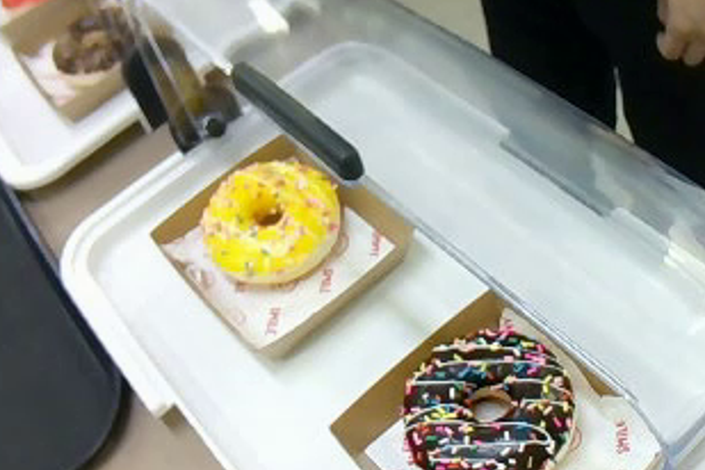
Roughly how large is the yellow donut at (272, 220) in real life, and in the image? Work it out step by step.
Actual span ≈ 8.9 cm
Opposite edges: (207, 238), (337, 206)
Apparent span = sqrt((337 - 207)^2 + (238 - 206)^2) = 134 px
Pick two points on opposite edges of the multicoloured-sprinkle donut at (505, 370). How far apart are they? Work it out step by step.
Actual span ≈ 8.8 cm
Opposite edges: (404, 410), (573, 410)
Apparent span = 573 - 404 = 169 px
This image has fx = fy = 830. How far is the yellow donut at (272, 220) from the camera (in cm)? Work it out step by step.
Distance from the camera = focal length * actual span / apparent span = 830 * 8.9 / 134 = 55.1 cm
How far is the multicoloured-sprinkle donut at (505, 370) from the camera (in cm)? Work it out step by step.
Distance from the camera = focal length * actual span / apparent span = 830 * 8.8 / 169 = 43.2 cm
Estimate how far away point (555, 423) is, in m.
0.414
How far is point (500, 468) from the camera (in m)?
0.406
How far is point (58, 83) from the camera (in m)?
0.680
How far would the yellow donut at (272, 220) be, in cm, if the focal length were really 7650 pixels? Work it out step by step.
Distance from the camera = focal length * actual span / apparent span = 7650 * 8.9 / 134 = 508.1 cm
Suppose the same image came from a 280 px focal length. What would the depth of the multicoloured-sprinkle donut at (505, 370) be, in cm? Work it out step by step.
Distance from the camera = focal length * actual span / apparent span = 280 * 8.8 / 169 = 14.6 cm
